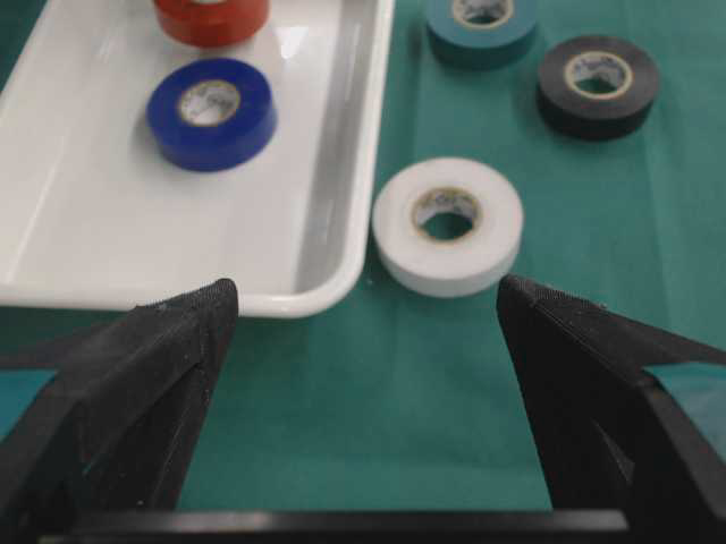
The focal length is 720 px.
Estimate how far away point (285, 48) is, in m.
0.473
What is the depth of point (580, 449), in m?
0.129
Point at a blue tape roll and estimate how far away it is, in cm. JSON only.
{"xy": [210, 113], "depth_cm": 43.9}
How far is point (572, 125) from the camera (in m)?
0.403
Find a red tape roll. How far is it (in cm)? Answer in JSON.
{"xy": [200, 23], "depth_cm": 44.1}
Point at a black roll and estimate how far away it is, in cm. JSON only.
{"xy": [585, 113], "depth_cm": 39.6}
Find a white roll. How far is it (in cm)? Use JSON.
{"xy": [457, 266], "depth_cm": 35.0}
